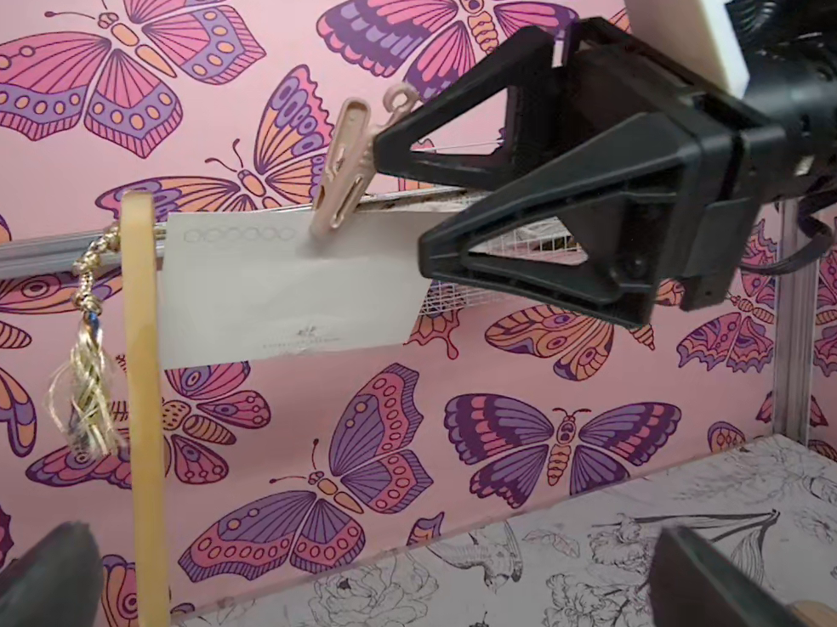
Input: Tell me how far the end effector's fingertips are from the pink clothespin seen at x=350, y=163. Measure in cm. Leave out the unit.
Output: 15.1
